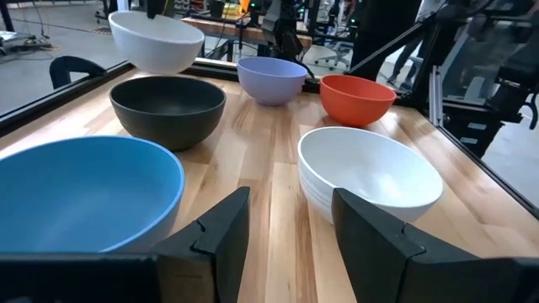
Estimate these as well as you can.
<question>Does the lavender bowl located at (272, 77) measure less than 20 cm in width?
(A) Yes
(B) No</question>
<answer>(A)</answer>
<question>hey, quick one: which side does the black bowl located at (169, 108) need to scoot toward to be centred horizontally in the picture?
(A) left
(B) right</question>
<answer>(B)</answer>
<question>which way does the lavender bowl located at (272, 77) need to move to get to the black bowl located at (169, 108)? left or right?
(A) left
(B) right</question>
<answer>(A)</answer>
